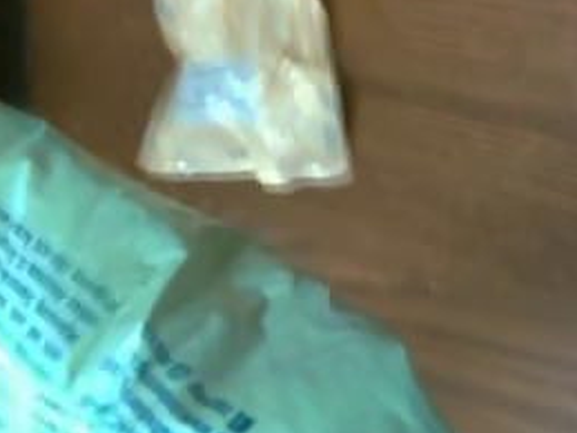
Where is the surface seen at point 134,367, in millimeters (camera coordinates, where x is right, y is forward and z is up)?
(-17, 78, -17)

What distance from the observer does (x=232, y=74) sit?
1.232ft

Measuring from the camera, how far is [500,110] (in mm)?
314

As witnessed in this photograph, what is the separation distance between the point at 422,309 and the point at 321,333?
277 mm

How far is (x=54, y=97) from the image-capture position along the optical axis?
1.962ft

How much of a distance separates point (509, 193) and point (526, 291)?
42 millimetres

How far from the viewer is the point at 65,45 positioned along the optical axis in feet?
1.898

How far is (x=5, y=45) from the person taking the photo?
2.006 feet

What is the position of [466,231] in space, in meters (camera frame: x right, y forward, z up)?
(0.080, 0.329, -0.007)

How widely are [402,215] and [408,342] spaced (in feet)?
0.205

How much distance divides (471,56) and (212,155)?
0.152 m

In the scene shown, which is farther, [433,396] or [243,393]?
[433,396]

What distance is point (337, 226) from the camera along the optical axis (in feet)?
1.259

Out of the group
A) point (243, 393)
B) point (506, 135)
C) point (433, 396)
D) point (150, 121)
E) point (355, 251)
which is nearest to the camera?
point (243, 393)

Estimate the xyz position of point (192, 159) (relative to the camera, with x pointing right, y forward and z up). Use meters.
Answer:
(-0.056, 0.422, 0.032)

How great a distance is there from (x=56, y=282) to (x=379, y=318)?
294 millimetres

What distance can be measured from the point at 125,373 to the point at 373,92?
11.84 inches

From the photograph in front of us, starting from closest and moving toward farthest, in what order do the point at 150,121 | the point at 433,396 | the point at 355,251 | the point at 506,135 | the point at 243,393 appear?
1. the point at 243,393
2. the point at 506,135
3. the point at 433,396
4. the point at 355,251
5. the point at 150,121

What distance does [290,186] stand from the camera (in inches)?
16.04

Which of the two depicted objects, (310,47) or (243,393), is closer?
(243,393)

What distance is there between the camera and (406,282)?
0.355 meters

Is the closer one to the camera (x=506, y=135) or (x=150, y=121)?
(x=506, y=135)

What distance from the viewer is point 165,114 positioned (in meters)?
0.440
